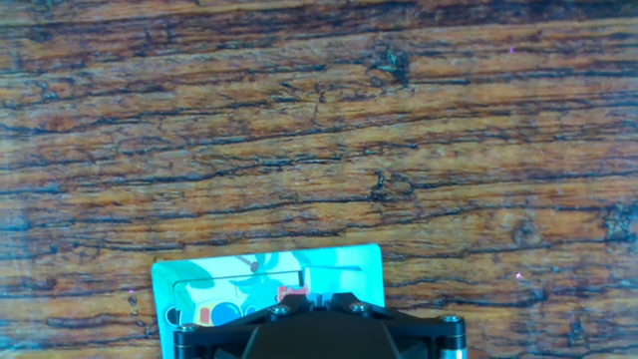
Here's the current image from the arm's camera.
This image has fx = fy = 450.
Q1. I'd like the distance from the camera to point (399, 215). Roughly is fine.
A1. 0.29 m

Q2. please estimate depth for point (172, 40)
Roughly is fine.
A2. 0.28 m

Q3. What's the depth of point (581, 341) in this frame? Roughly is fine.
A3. 0.30 m

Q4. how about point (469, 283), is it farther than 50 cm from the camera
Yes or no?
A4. No

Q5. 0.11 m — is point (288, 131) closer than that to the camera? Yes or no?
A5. No

